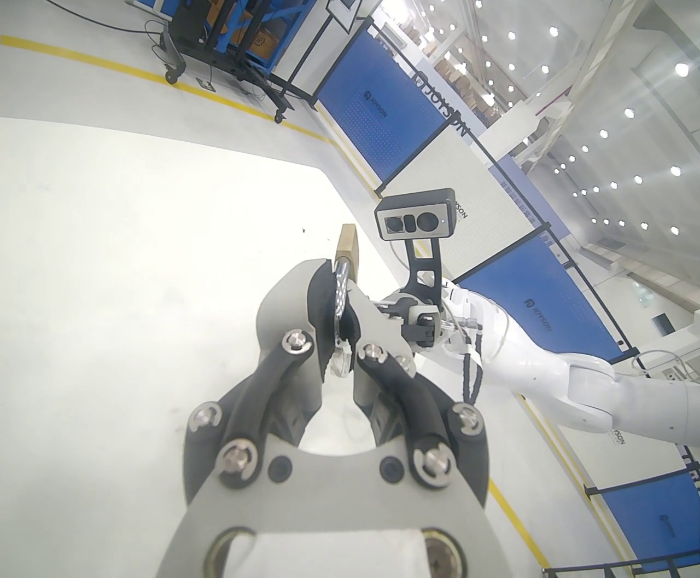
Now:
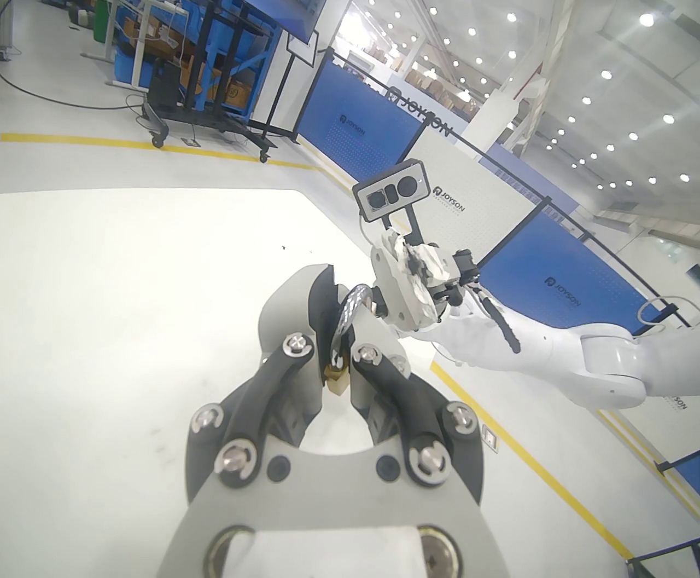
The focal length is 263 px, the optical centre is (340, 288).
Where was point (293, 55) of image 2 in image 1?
[331, 15]
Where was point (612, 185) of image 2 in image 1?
[606, 221]
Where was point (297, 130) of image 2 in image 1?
[317, 95]
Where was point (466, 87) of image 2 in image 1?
[492, 91]
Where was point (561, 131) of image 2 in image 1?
[572, 158]
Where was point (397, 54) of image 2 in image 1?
[433, 39]
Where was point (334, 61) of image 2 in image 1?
[369, 30]
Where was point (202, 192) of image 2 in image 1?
[235, 155]
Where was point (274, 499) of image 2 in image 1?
on the gripper
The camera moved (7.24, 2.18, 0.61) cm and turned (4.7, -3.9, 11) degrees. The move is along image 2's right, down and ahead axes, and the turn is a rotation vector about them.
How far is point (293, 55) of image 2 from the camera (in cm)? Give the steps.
Match in image 1: (331, 15)
Lens distortion: too large to triangulate
Estimated depth ≈ 239.6 cm
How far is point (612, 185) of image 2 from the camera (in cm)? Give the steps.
Match in image 1: (606, 221)
Lens distortion: too large to triangulate
Estimated depth ≈ 447.7 cm
